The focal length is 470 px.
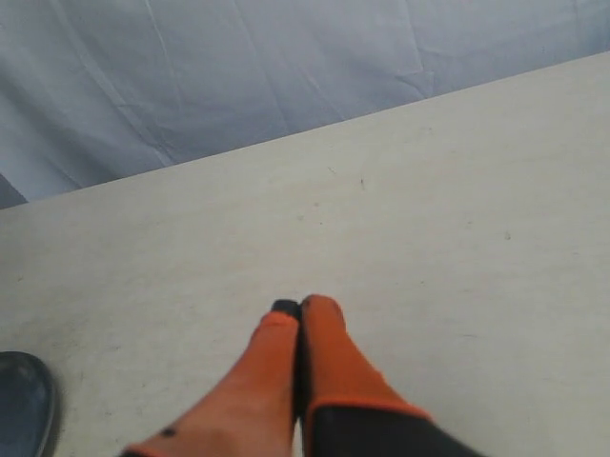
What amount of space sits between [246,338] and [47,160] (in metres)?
0.752

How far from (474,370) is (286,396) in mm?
257

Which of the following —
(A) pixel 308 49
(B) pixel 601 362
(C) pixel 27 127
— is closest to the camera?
(B) pixel 601 362

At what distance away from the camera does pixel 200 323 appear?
1.389 ft

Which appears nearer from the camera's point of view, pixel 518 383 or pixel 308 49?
pixel 518 383

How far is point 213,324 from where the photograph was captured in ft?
1.367

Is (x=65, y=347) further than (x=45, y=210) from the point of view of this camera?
No

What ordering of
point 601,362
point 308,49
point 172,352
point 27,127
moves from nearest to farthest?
1. point 601,362
2. point 172,352
3. point 308,49
4. point 27,127

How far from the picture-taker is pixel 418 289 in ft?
1.198

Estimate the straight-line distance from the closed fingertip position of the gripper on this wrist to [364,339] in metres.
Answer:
0.238

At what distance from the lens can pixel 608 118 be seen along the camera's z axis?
1.512ft

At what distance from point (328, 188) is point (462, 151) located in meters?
0.150

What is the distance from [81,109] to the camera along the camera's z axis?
851 millimetres

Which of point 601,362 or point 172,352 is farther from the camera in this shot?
point 172,352

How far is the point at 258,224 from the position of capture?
0.524 meters

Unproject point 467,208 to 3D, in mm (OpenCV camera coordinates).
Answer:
(148, -1, 424)

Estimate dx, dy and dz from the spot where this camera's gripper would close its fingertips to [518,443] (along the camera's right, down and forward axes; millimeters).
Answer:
(116, 94, 134)

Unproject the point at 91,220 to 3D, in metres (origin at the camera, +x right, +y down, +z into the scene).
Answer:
(-0.313, 0.017, 0.697)

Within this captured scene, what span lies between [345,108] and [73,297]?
1.614 feet

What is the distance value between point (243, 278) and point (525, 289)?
24.7cm

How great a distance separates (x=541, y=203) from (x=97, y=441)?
0.400 m

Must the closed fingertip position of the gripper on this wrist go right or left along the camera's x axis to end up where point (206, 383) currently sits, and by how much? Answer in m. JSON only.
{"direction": "left", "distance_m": 0.074}

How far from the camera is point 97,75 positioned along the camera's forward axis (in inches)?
31.64

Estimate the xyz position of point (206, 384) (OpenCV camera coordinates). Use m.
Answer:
(-0.075, 0.135, 0.364)

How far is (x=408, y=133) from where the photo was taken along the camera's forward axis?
575mm

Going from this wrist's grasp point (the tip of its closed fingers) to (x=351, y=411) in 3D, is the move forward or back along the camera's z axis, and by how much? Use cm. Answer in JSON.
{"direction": "back", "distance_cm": 5.0}

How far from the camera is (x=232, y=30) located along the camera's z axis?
0.728 meters
